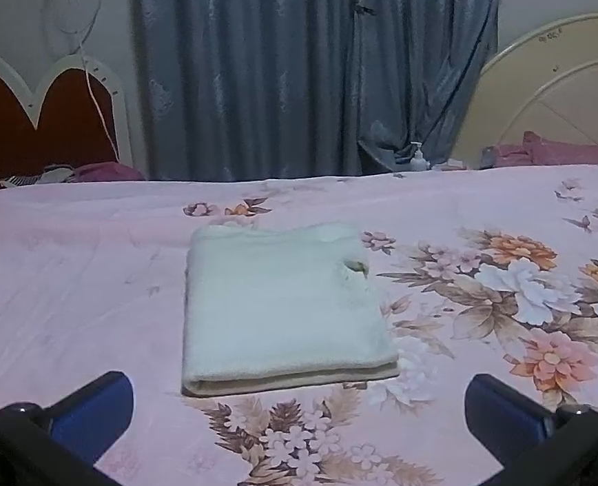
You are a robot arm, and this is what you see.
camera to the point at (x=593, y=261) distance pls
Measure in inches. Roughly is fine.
The camera is 23 inches from the point at (x=593, y=261).
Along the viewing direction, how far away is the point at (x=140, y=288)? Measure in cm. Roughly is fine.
The camera is 57 centimeters from the point at (x=140, y=288).
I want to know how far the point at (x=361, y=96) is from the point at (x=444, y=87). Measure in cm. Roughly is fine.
My estimate is 32 centimeters.
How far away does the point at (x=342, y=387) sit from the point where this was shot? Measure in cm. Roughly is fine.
It's 42 centimeters away.
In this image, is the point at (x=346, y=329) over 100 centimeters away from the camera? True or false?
False
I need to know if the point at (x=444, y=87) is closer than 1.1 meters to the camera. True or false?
False
